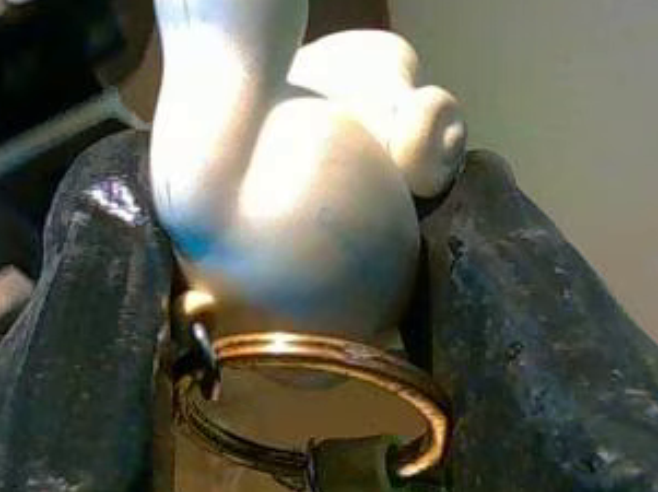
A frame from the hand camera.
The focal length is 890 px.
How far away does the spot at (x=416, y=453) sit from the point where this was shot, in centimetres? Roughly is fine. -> approximately 9 cm
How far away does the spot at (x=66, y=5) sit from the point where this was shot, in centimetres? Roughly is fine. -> approximately 14 cm
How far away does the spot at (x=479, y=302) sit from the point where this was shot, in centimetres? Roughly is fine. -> approximately 8 cm
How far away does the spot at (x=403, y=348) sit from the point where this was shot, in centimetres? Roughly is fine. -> approximately 9 cm
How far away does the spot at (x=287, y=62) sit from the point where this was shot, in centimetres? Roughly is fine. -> approximately 8 cm
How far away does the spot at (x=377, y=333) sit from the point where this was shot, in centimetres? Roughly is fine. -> approximately 9 cm
